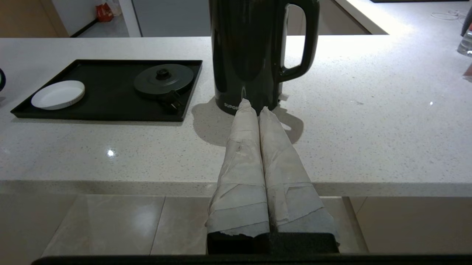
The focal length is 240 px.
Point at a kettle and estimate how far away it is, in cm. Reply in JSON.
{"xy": [248, 21], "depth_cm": 35.2}
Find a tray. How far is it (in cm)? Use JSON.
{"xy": [112, 102], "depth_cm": 50.9}
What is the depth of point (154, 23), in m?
1.755
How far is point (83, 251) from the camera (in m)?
1.100
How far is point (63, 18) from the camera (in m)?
2.761
